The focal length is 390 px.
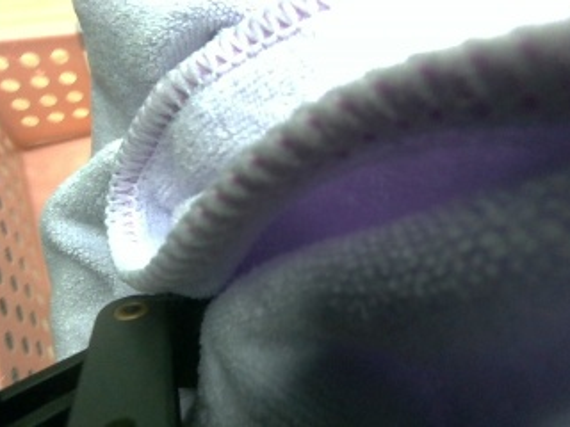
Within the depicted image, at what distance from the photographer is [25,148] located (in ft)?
0.897

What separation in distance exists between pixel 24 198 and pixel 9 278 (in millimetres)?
78

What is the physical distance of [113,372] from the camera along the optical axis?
0.203 ft

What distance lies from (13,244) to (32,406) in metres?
0.164

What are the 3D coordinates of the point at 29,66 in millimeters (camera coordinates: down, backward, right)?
(-86, -231, -149)

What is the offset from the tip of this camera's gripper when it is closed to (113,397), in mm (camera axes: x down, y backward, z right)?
(19, 56, -40)

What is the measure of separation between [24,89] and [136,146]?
0.693ft

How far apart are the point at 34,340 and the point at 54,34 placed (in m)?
0.166

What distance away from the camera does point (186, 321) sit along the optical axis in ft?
0.265

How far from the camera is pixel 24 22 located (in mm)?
323

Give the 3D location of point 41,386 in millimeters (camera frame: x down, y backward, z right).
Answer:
(31, -70, -43)

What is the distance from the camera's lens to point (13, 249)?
20.0 cm

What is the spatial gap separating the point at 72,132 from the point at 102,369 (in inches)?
10.38

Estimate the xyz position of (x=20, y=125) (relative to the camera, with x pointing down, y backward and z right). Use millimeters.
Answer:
(-57, -259, -172)

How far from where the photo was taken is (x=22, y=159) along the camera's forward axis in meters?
0.269

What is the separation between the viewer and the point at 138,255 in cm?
8.4

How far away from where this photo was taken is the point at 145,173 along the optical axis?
0.084 metres

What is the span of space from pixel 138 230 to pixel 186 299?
0.061ft

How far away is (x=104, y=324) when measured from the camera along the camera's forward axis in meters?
0.074
